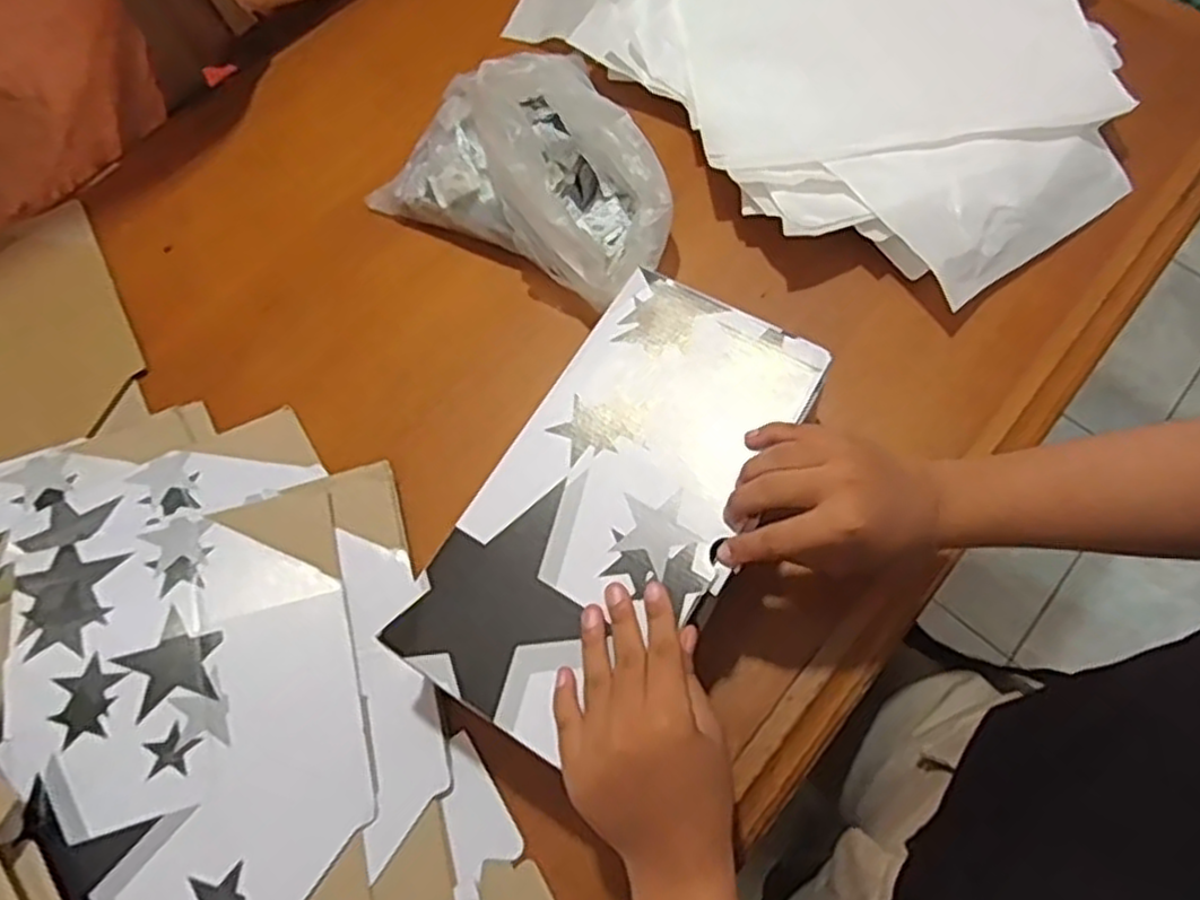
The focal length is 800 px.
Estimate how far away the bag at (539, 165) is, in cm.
62.7
